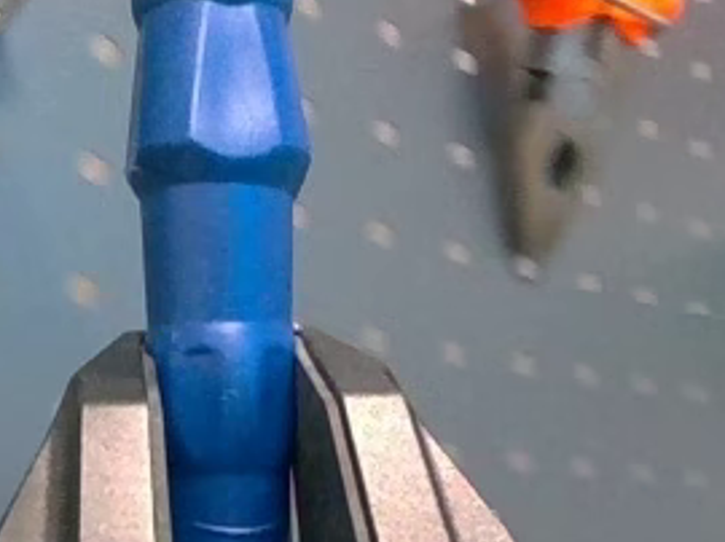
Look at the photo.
Camera-to-point [549, 438] range? 26.8 cm
I need the actual distance from point [175, 401] to point [476, 119], not the on-screen one. 16.8 cm
camera to the blue-handled screwdriver at [218, 229] distance pls 11.5 cm
Estimate the distance from the camera to point [436, 299]. 25.0 cm
Point [186, 6]: more than 19 cm from the lens or not? nope
What's the length of the vector from the blue-handled screwdriver at [218, 229] to point [549, 438]? 17.0 cm
